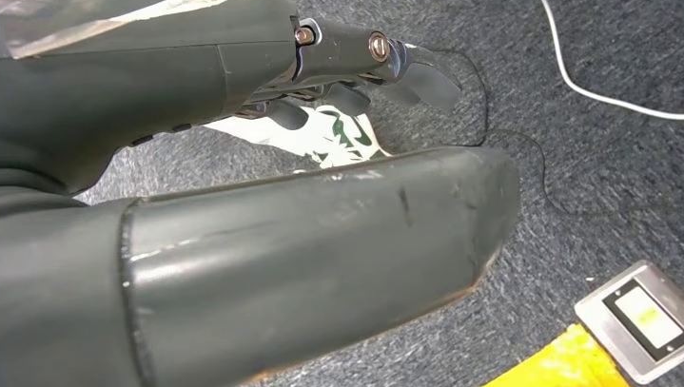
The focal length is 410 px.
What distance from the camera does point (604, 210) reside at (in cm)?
59.1

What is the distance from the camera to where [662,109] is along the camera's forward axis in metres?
0.609

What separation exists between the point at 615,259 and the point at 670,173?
0.492 feet

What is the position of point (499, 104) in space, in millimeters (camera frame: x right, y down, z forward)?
(279, -158, 715)

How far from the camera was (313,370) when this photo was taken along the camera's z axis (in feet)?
2.215

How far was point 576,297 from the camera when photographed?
0.568m

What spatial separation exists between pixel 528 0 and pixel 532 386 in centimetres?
67.8

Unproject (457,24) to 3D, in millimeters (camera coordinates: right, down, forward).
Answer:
(230, -338, 811)

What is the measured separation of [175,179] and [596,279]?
84.1 centimetres

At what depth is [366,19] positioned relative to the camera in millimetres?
901

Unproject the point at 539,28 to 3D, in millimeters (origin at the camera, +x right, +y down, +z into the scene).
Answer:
(364, -304, 740)

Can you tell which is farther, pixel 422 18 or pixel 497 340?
pixel 422 18

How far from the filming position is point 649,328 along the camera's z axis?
1.708 feet

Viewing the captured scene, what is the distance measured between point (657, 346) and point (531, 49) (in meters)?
0.510

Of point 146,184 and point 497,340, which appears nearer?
point 497,340

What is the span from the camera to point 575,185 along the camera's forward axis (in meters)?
0.619

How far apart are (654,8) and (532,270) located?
497 mm

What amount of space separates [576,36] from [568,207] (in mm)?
319

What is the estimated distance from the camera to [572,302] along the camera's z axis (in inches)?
22.31

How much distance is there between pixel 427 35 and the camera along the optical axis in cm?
82.7
